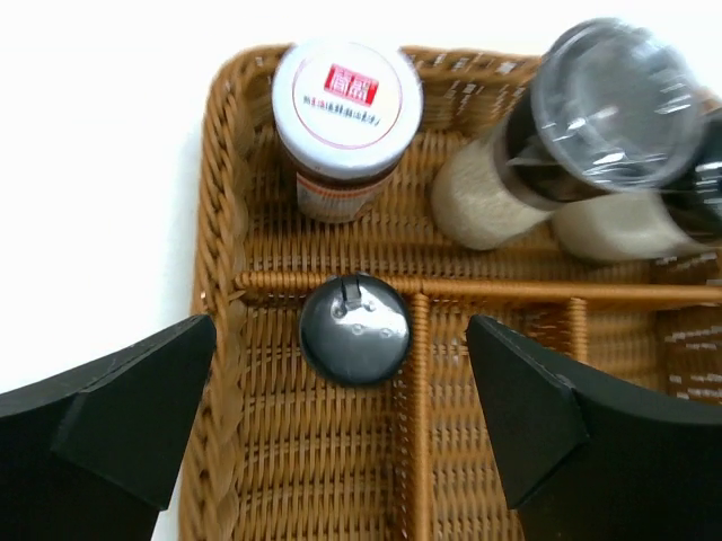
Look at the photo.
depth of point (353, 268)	26.5cm.
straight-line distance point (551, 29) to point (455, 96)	13.5cm.
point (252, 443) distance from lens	24.0cm.
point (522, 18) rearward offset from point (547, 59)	16.8cm.
